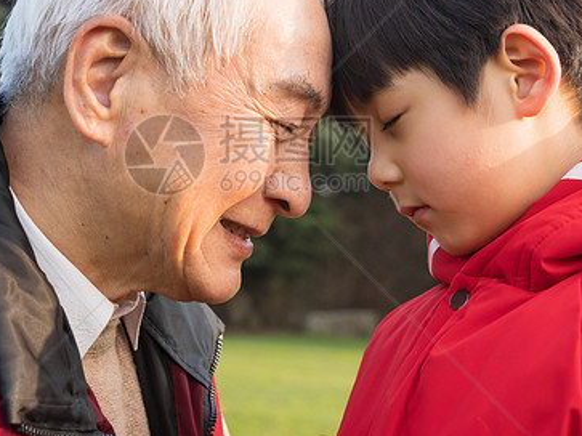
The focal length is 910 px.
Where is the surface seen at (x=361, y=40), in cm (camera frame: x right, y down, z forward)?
(15, -37, 190)

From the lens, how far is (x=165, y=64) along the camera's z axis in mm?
1775

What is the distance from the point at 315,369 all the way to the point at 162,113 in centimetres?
1073

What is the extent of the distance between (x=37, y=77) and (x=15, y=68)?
0.28 ft

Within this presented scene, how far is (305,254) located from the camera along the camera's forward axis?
21929 millimetres

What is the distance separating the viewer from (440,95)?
1.85m

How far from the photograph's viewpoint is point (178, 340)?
2092 millimetres

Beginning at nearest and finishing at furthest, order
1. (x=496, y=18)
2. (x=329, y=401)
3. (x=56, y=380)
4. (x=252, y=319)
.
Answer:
(x=56, y=380) → (x=496, y=18) → (x=329, y=401) → (x=252, y=319)

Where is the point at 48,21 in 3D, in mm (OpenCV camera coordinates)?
(-488, -395, 1796)

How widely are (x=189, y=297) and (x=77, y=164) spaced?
1.29 ft

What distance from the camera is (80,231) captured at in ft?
6.01

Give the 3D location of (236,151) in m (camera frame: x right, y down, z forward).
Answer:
(-0.11, -0.14, 1.85)

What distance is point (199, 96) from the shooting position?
5.86 ft

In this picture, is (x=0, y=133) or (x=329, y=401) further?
(x=329, y=401)

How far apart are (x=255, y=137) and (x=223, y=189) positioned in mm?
127

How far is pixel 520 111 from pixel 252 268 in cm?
2033

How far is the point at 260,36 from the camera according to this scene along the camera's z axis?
1814 millimetres

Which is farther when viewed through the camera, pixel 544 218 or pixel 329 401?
pixel 329 401

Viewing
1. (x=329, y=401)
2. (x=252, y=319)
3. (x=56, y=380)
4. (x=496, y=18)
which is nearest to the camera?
(x=56, y=380)

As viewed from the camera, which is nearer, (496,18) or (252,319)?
(496,18)

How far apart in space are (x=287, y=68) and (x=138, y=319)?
2.19ft

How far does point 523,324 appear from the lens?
151cm

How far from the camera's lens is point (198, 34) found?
1.76 metres
